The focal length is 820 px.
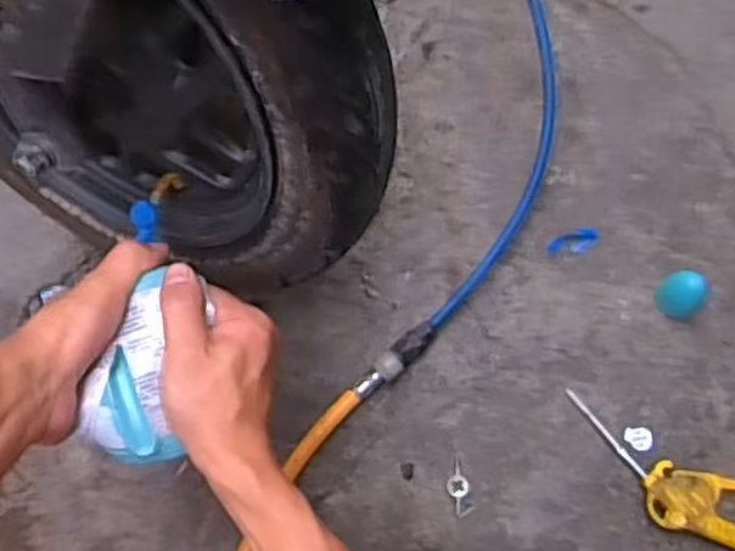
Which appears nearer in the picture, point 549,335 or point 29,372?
point 29,372

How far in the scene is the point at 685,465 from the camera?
0.71 meters

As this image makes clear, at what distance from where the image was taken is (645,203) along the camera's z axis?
31.76 inches

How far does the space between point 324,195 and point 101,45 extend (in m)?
0.18

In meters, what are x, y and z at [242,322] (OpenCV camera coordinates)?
(-0.077, 0.030, 0.500)

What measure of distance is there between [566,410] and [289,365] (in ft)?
0.85

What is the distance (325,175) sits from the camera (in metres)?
0.50

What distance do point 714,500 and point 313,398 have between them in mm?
359

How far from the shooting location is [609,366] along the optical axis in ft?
2.44

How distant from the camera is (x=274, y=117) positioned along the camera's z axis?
487 millimetres

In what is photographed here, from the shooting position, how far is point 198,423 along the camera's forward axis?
0.48 m

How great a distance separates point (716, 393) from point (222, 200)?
18.39 inches

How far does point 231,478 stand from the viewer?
1.553ft

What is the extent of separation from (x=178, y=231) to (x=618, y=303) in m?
0.40

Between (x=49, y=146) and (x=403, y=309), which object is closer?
(x=49, y=146)

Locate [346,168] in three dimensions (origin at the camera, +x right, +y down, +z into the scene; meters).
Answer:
(-0.013, -0.063, 0.495)

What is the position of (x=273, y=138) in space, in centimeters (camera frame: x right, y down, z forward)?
(-5.7, -8.2, 50.2)

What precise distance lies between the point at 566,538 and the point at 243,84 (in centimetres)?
46.7

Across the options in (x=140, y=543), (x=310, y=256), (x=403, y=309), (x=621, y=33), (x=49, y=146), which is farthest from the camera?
(x=621, y=33)

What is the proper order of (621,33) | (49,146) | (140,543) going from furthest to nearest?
(621,33)
(140,543)
(49,146)

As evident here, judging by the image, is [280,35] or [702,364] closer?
[280,35]

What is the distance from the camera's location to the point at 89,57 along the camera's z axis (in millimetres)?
548

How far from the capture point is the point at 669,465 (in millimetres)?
701
